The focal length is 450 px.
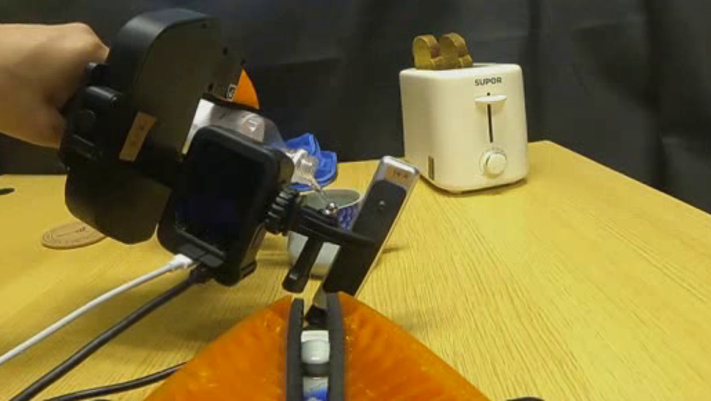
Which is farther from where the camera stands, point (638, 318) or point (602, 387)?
point (638, 318)

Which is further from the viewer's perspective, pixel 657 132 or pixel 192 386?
pixel 657 132

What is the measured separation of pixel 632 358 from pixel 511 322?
0.298 feet

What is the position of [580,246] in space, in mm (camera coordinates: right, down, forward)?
(197, 56, 353)

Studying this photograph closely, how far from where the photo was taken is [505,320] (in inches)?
10.85

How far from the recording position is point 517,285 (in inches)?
12.47

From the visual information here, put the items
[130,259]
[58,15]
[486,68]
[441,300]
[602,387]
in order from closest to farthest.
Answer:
1. [602,387]
2. [441,300]
3. [130,259]
4. [486,68]
5. [58,15]

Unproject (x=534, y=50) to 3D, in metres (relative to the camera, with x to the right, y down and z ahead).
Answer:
(0.329, -0.284, 0.696)

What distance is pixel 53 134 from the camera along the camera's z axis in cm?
18.6

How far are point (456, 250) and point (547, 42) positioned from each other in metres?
0.53

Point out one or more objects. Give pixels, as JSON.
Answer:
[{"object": "teapot lid", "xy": [315, 353]}]

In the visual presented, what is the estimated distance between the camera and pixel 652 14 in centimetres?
56.0

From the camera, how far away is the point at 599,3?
0.61m

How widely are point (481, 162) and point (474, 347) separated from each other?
30.3 cm

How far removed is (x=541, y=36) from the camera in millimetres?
685

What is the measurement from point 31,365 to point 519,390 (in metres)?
0.30

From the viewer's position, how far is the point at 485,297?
308 mm

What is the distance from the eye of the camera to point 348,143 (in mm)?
739
